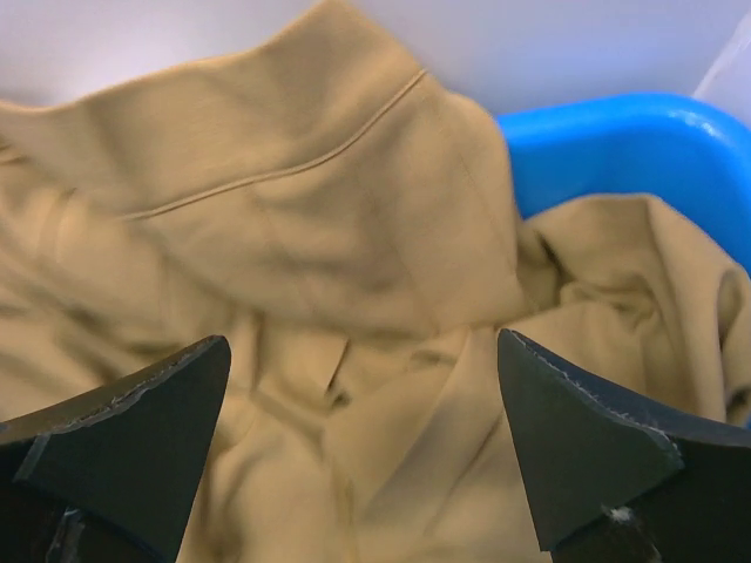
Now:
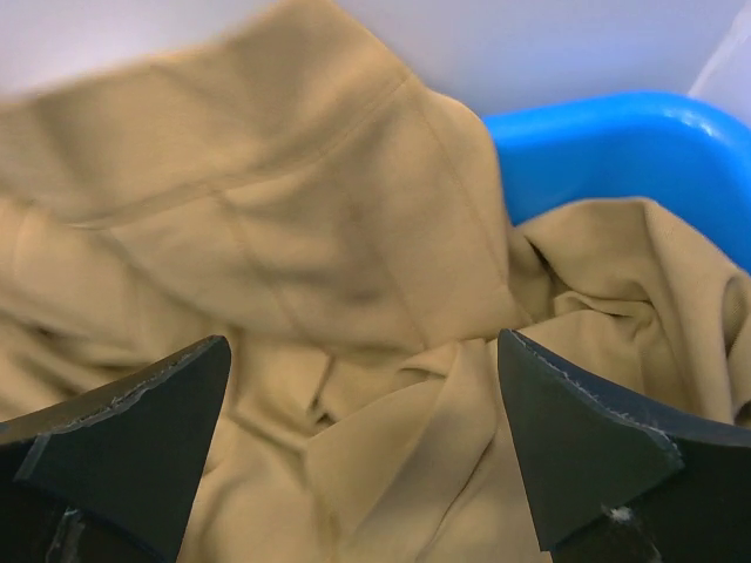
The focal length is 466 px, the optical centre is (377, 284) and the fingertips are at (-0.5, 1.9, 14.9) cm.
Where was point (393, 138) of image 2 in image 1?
[410, 138]
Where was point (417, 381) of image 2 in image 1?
[428, 365]
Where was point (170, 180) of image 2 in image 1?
[206, 175]
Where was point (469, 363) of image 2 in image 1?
[478, 349]
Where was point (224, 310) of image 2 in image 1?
[250, 296]
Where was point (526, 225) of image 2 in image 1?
[535, 219]
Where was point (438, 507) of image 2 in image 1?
[446, 482]
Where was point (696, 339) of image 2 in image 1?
[693, 331]
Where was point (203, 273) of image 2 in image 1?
[234, 262]
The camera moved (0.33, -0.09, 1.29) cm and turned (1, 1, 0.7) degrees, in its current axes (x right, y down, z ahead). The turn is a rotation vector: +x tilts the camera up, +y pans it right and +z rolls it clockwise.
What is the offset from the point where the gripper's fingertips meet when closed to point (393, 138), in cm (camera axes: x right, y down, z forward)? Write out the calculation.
In image 1: (410, 138)
Lens distortion: small
Corrected for the turn = (410, 138) rotated by (-1, -1, -0.7) degrees = (400, 147)
Shift in y = 147 - 138 = 9 px, too small to triangulate
Depth ≈ 16.9 cm
Right of the camera = (x - centre x) · depth / focal length = (393 - 377) · 16.9 / 466 = 0.6 cm
Down from the camera = (y - centre y) · depth / focal length = (138 - 284) · 16.9 / 466 = -5.3 cm
Offset = (right, down, depth) - fingertips = (0.6, -5.3, 16.9) - (-0.5, 1.9, 14.9) = (1.1, -7.2, 2.0) cm
Between the fingers? no
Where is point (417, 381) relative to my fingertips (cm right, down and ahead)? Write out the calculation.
In image 1: (428, 365)
Lens distortion: small
Corrected for the turn = (428, 365) rotated by (-1, -1, -0.7) degrees = (421, 373)
Shift in y = 373 - 381 = -8 px, too small to triangulate
Depth ≈ 21.4 cm
Right of the camera = (x - centre x) · depth / focal length = (417 - 377) · 21.4 / 466 = 1.8 cm
Down from the camera = (y - centre y) · depth / focal length = (381 - 284) · 21.4 / 466 = 4.5 cm
Offset = (right, down, depth) - fingertips = (1.8, 4.5, 21.4) - (-0.5, 1.9, 14.9) = (2.3, 2.6, 6.5) cm
Between the fingers? no
